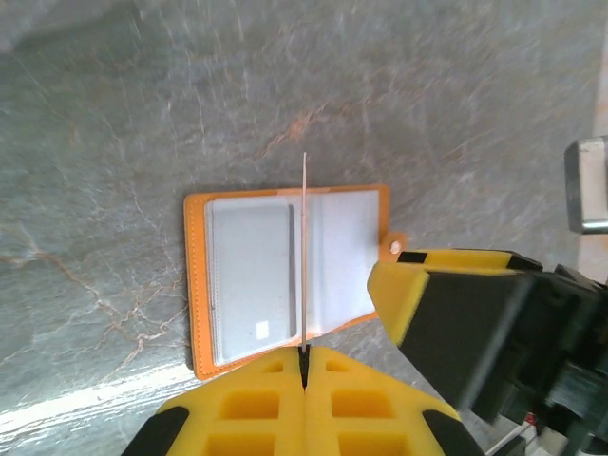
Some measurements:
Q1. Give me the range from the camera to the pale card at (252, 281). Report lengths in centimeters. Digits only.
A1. 21.8

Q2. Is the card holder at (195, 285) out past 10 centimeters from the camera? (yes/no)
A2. Yes.

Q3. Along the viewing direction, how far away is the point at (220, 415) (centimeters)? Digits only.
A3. 6.5

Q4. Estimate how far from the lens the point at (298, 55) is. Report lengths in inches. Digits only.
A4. 9.1

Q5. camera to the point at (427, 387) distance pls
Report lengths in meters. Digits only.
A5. 0.363

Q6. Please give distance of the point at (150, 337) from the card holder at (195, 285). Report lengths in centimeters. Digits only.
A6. 3.5

